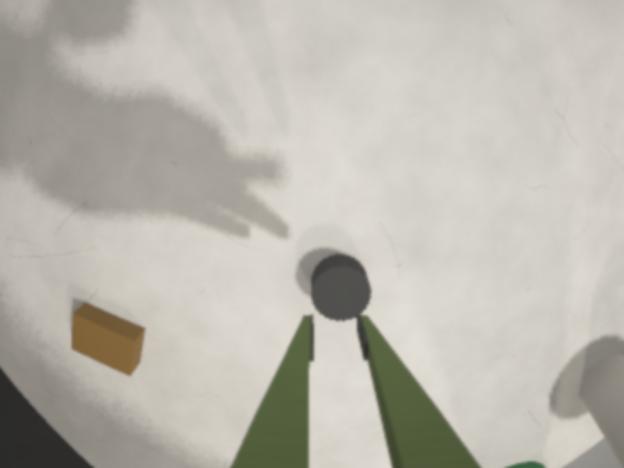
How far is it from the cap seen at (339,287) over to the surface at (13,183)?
About 229 millimeters, straight-line.
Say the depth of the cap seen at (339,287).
It's about 202 millimeters away.
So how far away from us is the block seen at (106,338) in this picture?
218 millimeters or so.
